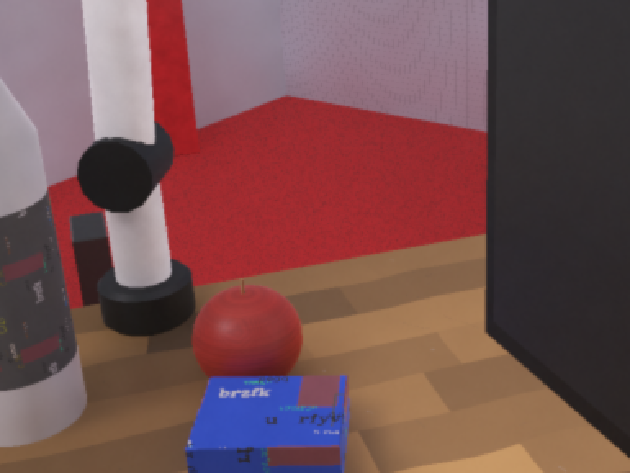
Weighing point (135, 247) against the box at (270, 432) for camera distance, the nearer is the box at (270, 432).
Weighing point (100, 285) against point (300, 403) for camera distance, the nearer is point (300, 403).
Weighing point (23, 300) against point (316, 362) for camera distance, the nearer is point (23, 300).
